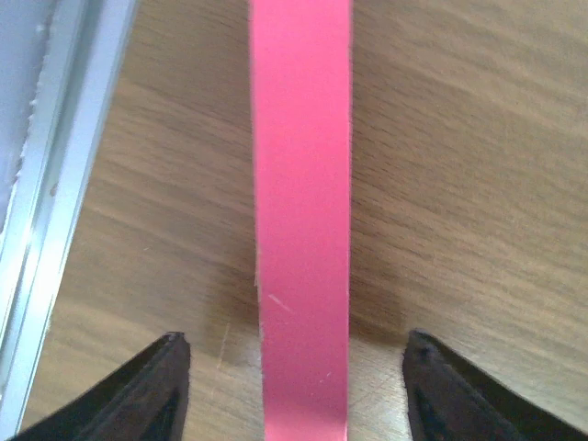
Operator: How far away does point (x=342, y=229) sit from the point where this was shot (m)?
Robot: Around 0.076 metres.
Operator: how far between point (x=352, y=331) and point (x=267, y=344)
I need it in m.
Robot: Just about 0.030 metres.
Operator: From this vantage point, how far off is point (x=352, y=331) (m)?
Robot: 0.103 metres, roughly.
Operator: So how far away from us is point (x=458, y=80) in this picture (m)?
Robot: Roughly 0.090 metres from the viewpoint.
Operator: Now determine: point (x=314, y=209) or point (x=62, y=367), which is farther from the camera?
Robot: Farther: point (x=62, y=367)
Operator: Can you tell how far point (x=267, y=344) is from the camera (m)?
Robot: Maybe 0.083 metres.
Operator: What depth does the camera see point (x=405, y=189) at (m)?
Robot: I'd say 0.096 metres.
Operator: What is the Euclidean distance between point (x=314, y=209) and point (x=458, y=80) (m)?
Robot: My estimate is 0.052 metres.
